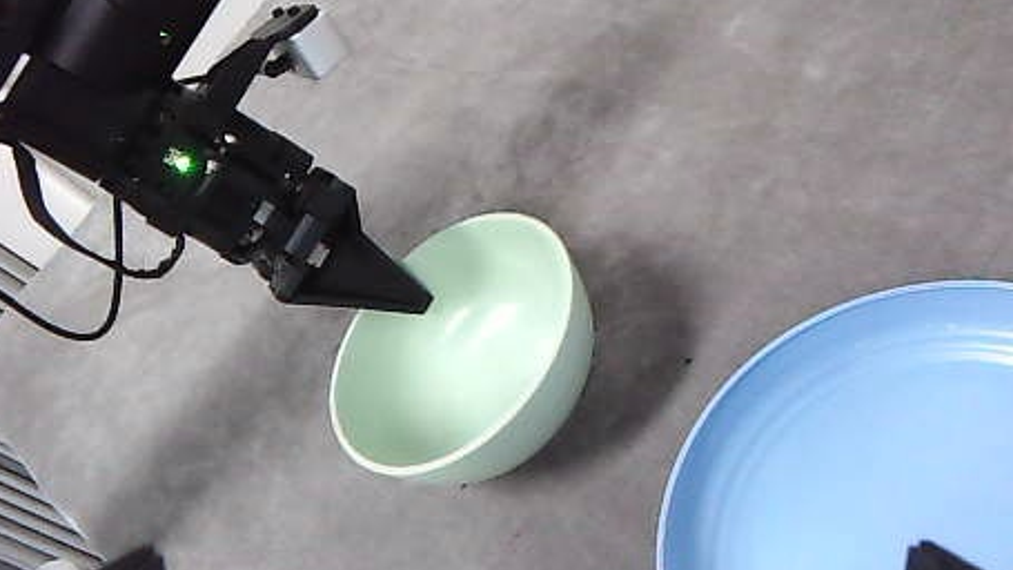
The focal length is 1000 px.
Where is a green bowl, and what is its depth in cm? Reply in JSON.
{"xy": [444, 395], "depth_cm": 49.1}
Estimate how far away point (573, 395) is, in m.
0.43
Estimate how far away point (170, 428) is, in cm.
61.6
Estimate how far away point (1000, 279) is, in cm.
40.1
